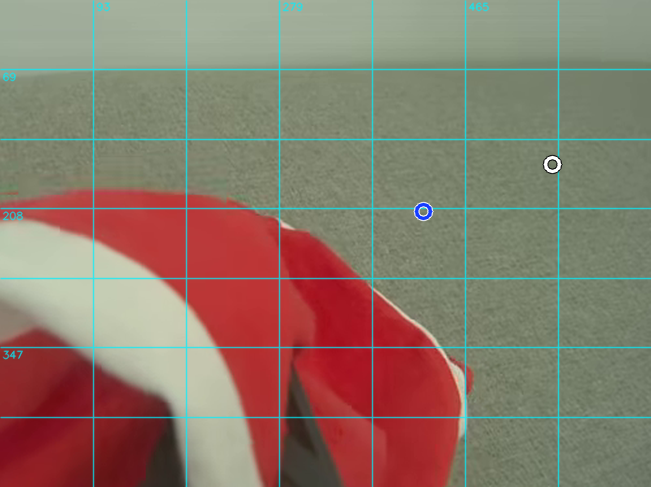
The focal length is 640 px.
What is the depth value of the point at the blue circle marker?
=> about 30.0 centimeters
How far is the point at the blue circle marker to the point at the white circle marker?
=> about 9.5 centimeters
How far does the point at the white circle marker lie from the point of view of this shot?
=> about 35.4 centimeters
